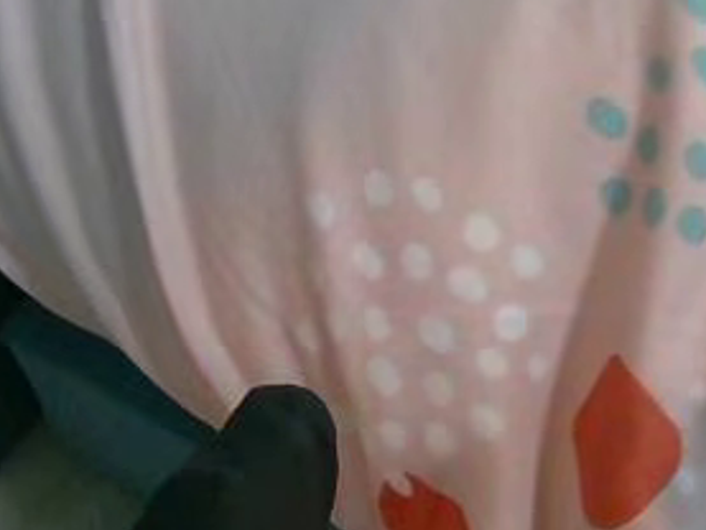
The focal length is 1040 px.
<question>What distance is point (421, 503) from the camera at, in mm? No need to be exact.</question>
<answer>Approx. 213 mm.</answer>
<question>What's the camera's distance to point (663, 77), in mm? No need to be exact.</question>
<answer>Approx. 183 mm.</answer>
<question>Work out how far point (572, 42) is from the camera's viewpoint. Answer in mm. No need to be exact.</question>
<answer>Approx. 188 mm.</answer>
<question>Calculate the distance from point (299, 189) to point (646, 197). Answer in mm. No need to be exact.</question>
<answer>Approx. 66 mm.</answer>
